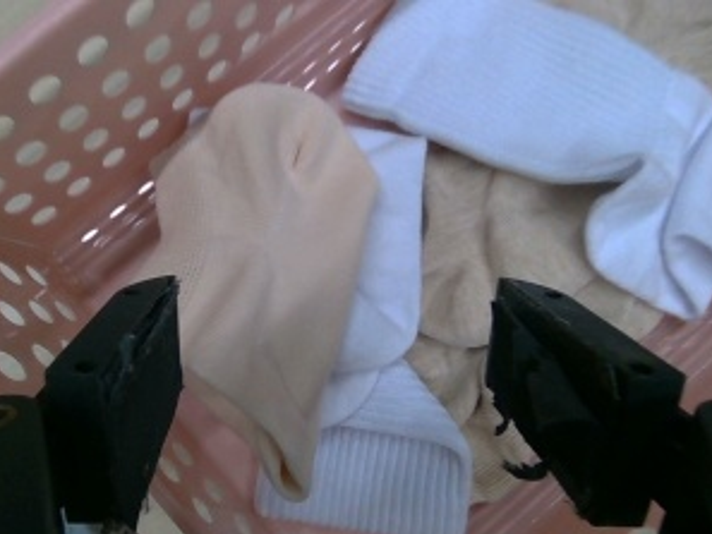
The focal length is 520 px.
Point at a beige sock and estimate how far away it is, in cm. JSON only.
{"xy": [264, 197], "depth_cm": 15.5}
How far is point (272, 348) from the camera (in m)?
0.15
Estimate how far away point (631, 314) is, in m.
0.18
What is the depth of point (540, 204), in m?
0.17
